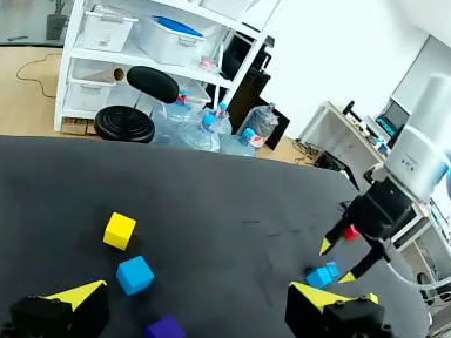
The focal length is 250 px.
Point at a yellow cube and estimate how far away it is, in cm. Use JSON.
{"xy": [119, 230], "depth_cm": 27.6}
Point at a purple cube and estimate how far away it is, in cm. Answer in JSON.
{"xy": [163, 333], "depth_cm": 21.7}
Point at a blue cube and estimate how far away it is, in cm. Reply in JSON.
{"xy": [134, 275], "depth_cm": 24.7}
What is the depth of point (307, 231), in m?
0.484
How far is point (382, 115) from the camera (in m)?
2.454
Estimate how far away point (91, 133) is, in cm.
147.7
